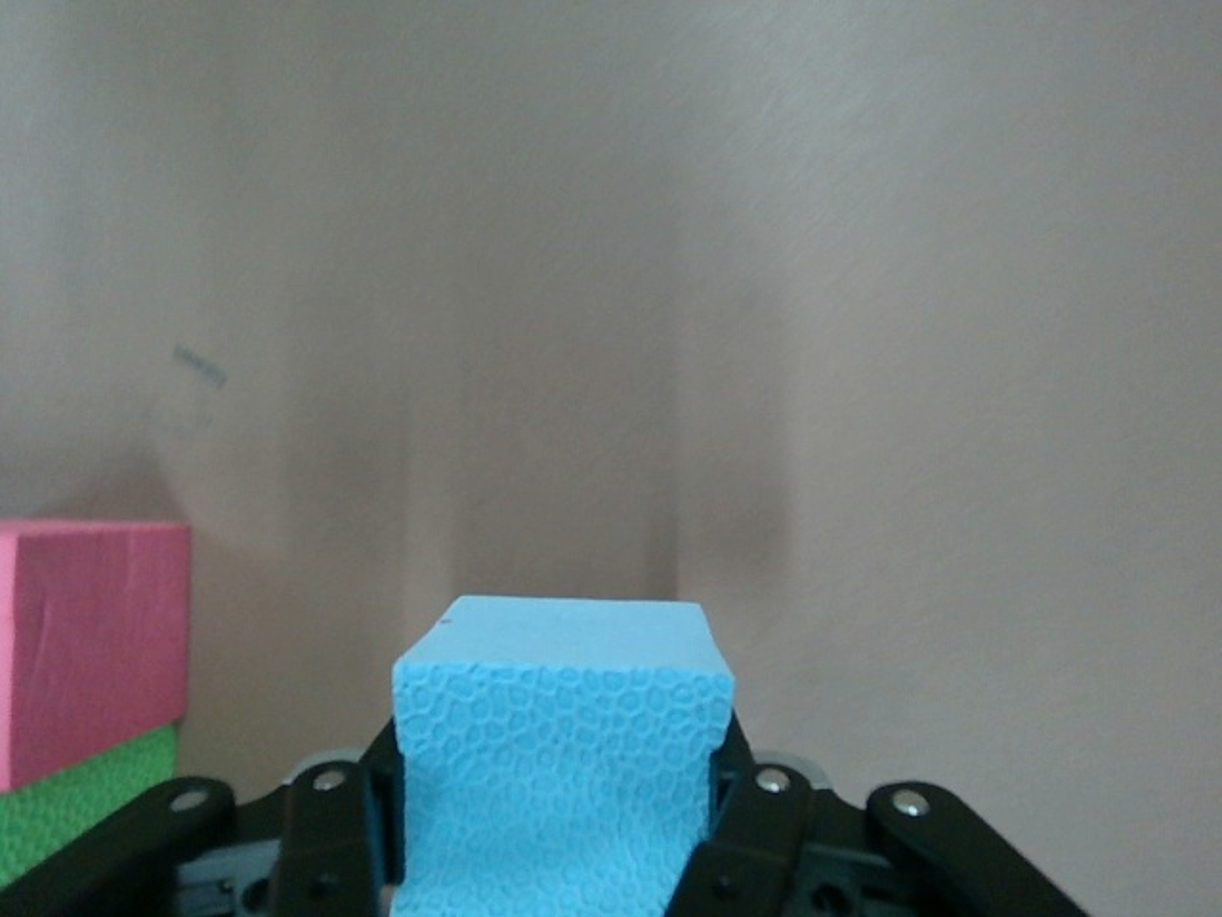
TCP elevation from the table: 49 mm
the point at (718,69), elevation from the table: 0 mm
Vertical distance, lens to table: 212 mm
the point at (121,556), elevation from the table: 27 mm
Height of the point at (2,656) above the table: 58 mm
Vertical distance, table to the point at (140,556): 20 mm
